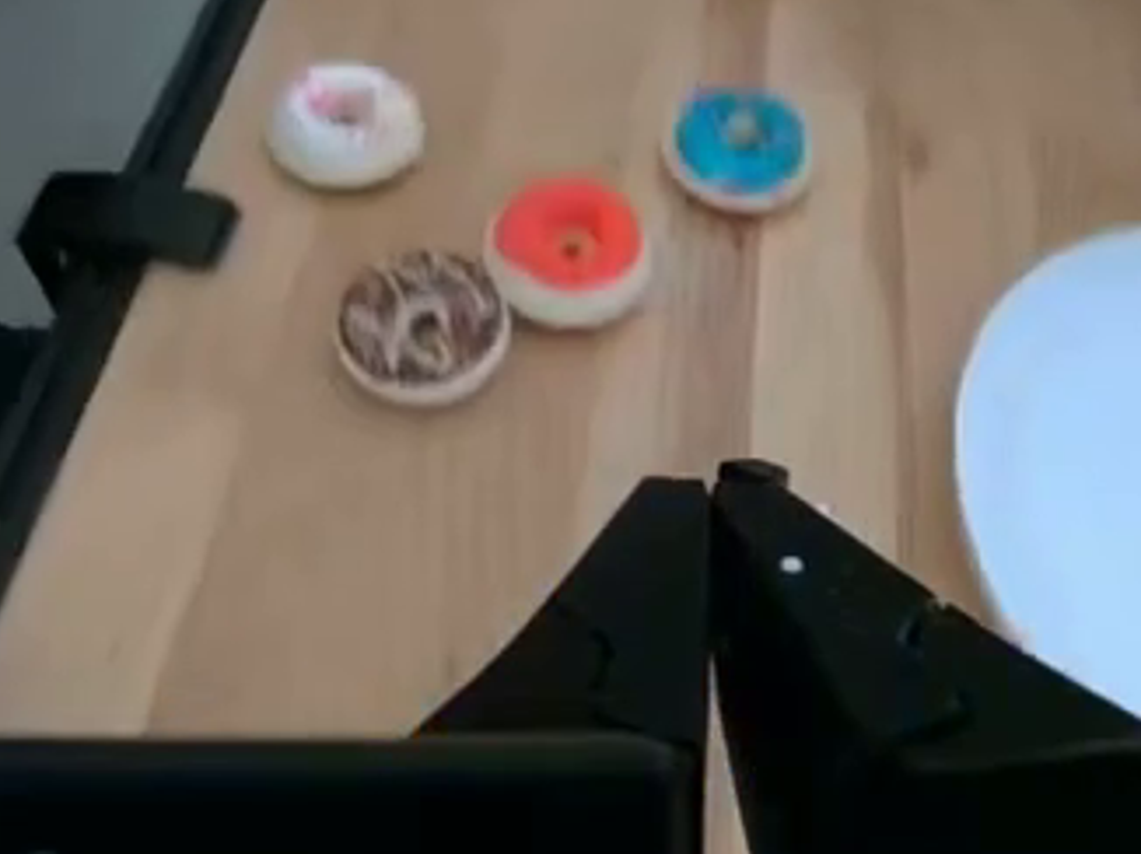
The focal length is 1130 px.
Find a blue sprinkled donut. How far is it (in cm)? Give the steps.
Position in the image: (740, 152)
Edge pixels: (670, 150), (806, 150)
Apparent size = 806 - 670 = 136 px
Physical size ≈ 4.4 cm
Depth = focal length * physical size / apparent size = 1130 * 4.4 / 136 = 36.6 cm
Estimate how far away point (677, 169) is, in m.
0.368
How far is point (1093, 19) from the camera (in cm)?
43.9
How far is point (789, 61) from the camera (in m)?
0.411
